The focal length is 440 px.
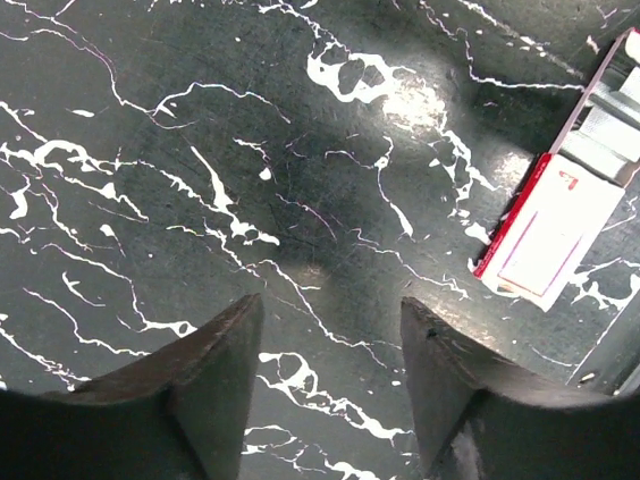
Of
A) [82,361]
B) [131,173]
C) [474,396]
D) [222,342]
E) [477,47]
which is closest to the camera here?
[474,396]

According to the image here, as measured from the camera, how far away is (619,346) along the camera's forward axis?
0.231m

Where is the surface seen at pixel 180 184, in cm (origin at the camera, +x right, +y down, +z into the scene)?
(-7.1, -2.8, 22.8)

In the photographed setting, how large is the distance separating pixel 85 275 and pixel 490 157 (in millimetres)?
221

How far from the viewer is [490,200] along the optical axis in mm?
217

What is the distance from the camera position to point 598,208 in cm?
20.3

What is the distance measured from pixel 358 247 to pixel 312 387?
8.5 centimetres

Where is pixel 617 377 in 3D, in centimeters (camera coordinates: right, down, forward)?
(16.5, 7.6, 23.6)

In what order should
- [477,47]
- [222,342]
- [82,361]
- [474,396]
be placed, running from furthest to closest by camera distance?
1. [82,361]
2. [477,47]
3. [222,342]
4. [474,396]

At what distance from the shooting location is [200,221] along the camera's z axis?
0.232m

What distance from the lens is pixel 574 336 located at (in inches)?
9.02

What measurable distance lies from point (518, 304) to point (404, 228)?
0.239ft

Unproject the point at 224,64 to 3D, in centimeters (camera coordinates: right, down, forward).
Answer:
(-4.6, -8.4, 21.4)

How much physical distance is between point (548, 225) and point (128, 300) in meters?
0.221

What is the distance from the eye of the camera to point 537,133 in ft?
0.685

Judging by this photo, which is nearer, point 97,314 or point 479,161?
point 479,161

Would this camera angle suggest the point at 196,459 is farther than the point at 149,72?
No

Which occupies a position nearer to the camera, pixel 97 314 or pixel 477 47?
pixel 477 47

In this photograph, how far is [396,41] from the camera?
0.674ft

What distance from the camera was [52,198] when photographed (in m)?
0.235

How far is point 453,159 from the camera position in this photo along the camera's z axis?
0.215 meters

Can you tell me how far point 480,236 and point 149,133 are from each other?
0.174m

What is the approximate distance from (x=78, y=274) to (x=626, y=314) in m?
0.295
